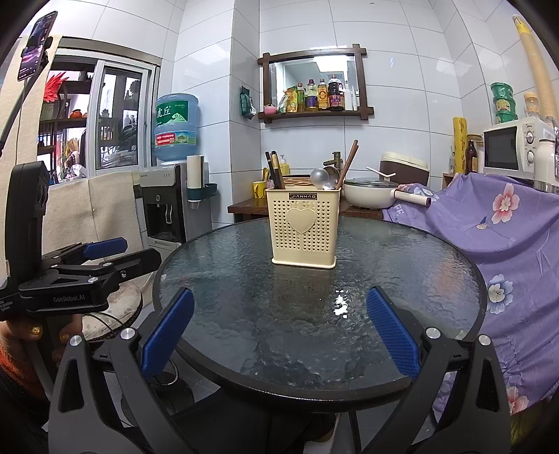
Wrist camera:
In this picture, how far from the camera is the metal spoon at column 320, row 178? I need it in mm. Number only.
418

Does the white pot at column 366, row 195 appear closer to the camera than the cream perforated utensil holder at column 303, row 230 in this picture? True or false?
false

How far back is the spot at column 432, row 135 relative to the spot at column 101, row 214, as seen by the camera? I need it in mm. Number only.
204

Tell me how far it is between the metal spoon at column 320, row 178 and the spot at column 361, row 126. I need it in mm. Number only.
1077

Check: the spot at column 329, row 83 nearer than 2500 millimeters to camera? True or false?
true

